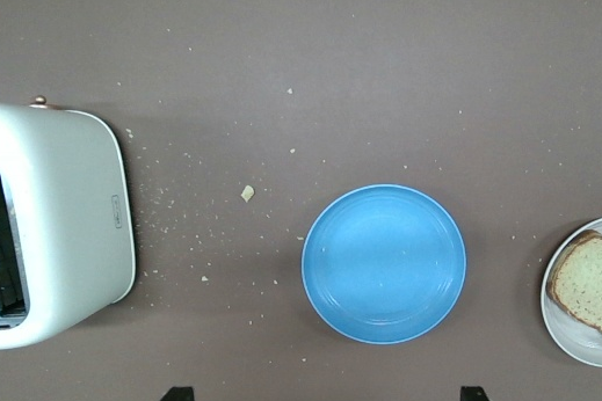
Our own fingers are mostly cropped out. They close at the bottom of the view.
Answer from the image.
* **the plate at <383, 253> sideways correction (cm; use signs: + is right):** +4.1
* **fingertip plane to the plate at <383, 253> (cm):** 39.3
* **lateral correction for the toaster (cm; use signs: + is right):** -26.0
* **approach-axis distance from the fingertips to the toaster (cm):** 24.2
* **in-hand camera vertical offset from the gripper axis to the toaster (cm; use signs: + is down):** -3.0
